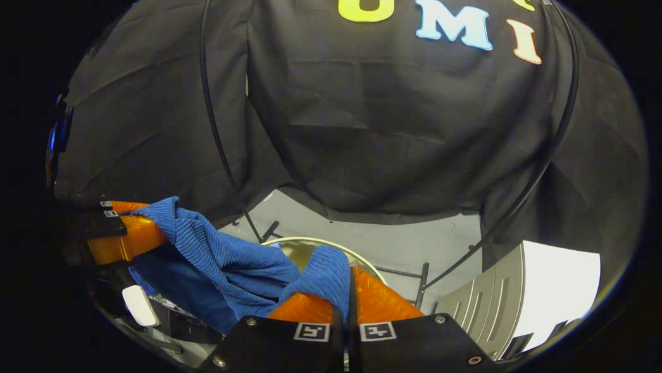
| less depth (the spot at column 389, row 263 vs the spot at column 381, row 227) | the spot at column 389, row 263 |
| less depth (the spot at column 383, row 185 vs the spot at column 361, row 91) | the spot at column 361, row 91 |
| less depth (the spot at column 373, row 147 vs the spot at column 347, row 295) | the spot at column 347, row 295 |
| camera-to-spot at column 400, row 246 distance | 85.2 centimetres |
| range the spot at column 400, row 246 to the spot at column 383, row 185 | 32.9 centimetres |
